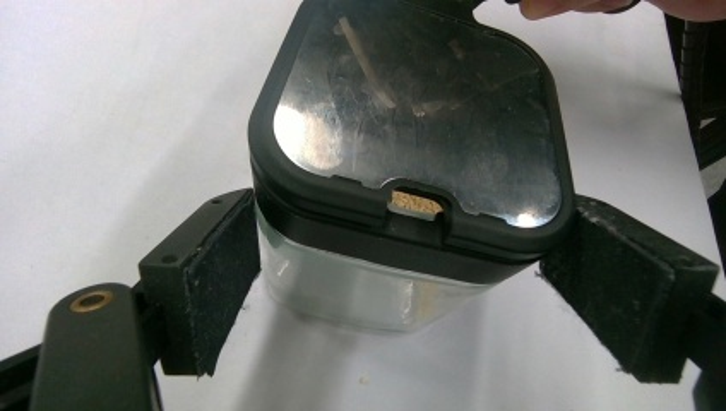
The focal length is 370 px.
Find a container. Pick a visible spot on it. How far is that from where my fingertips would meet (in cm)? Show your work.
Where the fingertips would meet: pixel (396, 226), depth ≈ 11.2 cm
Container: pixel (410, 151), depth ≈ 7.7 cm
Ahead = object depth − fingertip depth = 7.7 − 11.2 = -3.5 cm
Right of the fingertips ≈ 0.0 cm
Down from the fingertips ≈ -1.8 cm
Straight-line distance = √(ahead² + right² + down²) = √((-3.5)² + 0.0² + (-1.8)²) = 3.9 cm
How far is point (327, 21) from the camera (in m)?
0.090
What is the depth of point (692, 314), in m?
0.066
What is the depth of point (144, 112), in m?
0.173
